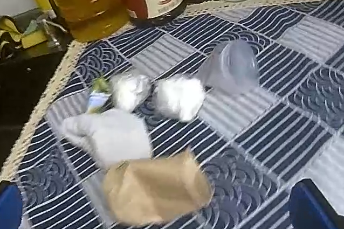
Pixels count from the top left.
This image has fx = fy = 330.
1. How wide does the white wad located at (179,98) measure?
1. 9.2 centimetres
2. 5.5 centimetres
2.
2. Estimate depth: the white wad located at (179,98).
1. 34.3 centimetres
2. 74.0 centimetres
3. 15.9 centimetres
1.
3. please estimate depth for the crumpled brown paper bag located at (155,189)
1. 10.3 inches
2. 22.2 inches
1.
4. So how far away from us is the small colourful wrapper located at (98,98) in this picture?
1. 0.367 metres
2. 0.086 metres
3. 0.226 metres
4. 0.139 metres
1.
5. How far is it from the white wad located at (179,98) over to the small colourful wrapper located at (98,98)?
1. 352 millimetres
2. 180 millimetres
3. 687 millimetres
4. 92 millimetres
4.
